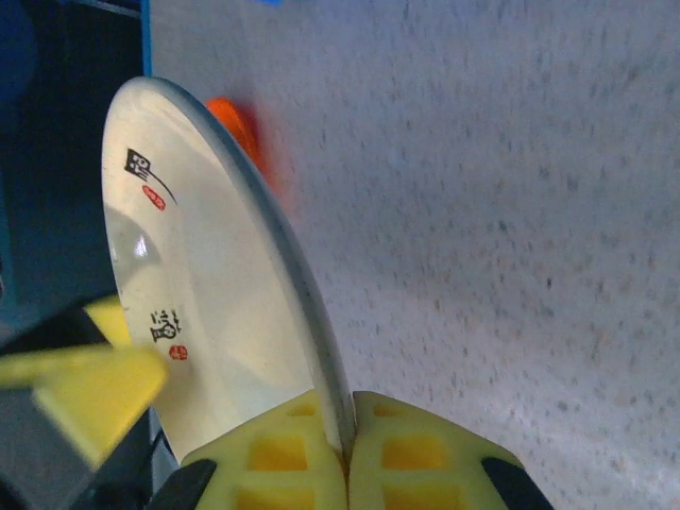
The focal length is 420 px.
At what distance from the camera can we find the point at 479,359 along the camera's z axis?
0.615 feet

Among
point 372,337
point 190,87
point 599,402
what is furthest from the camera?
point 190,87

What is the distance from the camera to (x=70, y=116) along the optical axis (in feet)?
1.844

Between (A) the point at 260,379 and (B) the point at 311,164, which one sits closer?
(A) the point at 260,379

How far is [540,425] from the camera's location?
0.550 feet

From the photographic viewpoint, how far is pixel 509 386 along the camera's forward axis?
0.580 ft

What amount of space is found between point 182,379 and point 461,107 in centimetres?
16.7

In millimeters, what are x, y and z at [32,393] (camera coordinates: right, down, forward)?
(-100, 44, 134)

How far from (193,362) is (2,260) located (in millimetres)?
552

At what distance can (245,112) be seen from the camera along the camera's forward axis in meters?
0.344

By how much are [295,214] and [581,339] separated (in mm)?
198

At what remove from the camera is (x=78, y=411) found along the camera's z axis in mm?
138

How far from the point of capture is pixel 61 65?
0.545 m

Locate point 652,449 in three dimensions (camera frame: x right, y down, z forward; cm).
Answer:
(10.4, 6.4, 13.8)

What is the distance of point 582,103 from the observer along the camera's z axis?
0.478 feet

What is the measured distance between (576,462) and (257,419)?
0.141m

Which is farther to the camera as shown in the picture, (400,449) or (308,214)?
(308,214)
